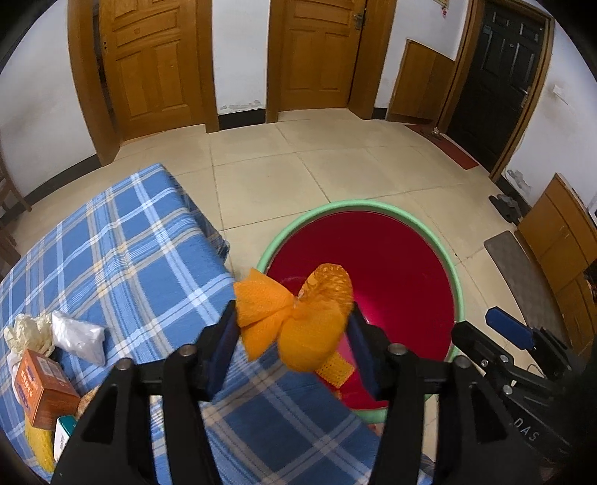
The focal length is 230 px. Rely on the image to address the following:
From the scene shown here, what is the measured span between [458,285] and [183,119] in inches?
77.01

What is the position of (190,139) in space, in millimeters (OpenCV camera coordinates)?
(-752, -762, 1382)

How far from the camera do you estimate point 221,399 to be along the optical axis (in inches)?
5.09

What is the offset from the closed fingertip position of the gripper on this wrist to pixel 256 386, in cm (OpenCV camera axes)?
(-2.7, 6.3, 0.8)

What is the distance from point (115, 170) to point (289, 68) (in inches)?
59.73

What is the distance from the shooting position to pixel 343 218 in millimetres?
287

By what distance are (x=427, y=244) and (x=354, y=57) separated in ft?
6.945

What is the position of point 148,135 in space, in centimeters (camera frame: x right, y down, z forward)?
(-122.3, -92.8, 145.4)

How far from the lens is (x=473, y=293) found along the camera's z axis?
80.5 cm

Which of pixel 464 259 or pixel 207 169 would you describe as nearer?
pixel 464 259

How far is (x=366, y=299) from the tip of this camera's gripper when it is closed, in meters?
0.338

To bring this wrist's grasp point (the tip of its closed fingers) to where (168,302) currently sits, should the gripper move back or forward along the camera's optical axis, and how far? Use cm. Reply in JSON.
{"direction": "forward", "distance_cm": 3.9}

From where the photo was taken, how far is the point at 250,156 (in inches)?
49.64

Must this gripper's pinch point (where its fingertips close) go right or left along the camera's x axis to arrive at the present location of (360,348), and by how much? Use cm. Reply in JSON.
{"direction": "right", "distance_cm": 2.4}

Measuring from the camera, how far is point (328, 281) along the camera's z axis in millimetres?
111

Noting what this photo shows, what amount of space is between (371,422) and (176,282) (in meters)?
0.208

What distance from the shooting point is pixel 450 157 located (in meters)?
1.584

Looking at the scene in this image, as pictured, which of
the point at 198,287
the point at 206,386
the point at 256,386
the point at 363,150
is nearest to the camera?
the point at 206,386

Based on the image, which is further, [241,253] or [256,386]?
[241,253]

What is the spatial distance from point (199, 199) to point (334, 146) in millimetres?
921

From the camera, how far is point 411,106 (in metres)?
1.766

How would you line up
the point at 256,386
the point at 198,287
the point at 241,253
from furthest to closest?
the point at 241,253, the point at 198,287, the point at 256,386

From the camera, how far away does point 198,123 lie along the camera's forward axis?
154.1cm

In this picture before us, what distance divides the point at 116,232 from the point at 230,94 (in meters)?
1.504

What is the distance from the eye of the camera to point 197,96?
134.7 cm

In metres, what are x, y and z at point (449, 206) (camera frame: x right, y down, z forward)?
(0.936, -0.248, 1.153)

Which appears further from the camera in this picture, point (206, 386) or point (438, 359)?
point (438, 359)
